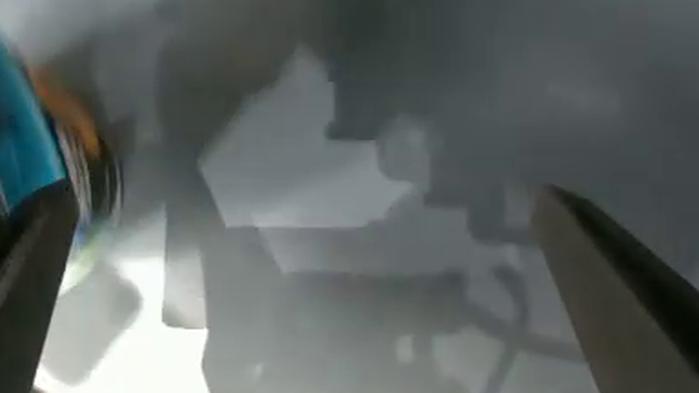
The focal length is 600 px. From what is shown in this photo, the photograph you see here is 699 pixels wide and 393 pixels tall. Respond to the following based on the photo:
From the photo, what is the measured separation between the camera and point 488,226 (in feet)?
0.732

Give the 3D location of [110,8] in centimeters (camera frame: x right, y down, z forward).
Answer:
(-8.9, -7.0, 21.4)

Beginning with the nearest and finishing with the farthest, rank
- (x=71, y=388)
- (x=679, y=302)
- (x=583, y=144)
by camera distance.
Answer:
(x=679, y=302) → (x=71, y=388) → (x=583, y=144)

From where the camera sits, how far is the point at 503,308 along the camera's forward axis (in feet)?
0.717

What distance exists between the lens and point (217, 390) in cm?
19.7

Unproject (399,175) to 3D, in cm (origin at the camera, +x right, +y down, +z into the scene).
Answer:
(1.7, -0.7, 22.1)

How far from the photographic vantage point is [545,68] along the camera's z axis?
237mm

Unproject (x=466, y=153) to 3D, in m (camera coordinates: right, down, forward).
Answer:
(0.041, -0.015, 0.227)

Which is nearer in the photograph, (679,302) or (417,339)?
(679,302)

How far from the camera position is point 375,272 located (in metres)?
0.213

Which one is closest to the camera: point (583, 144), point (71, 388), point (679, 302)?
point (679, 302)

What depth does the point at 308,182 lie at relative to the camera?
21.5cm

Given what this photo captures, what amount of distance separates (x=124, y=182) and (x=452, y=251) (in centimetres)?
11.9

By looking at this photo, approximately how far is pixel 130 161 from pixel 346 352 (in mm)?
102

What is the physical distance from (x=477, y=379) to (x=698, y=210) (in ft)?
0.338

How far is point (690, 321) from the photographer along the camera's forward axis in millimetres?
95

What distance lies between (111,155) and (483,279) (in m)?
0.139

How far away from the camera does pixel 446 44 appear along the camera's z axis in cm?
23.3

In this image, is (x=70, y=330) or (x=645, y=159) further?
(x=645, y=159)

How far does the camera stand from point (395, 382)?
208 millimetres

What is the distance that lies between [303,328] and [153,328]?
52 millimetres

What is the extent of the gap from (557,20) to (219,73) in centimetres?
13.0
